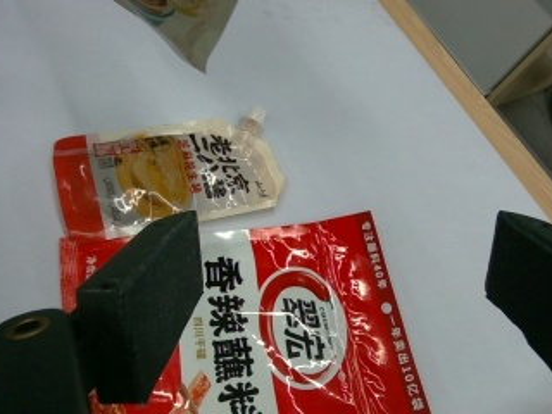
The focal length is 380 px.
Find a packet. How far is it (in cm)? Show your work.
Position in the image: (140, 176)
Endpoints: (59, 192), (274, 160)
Size in pixels = √((274 - 59)² + (192 - 160)²) = 217 px
Physical size ≈ 15.8 cm
Depth = focal length × physical size / size in pixels = 380 × 15.8 / 217 = 27.7 cm
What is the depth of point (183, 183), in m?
0.283
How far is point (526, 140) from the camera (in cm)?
153.5
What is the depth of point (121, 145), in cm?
27.7
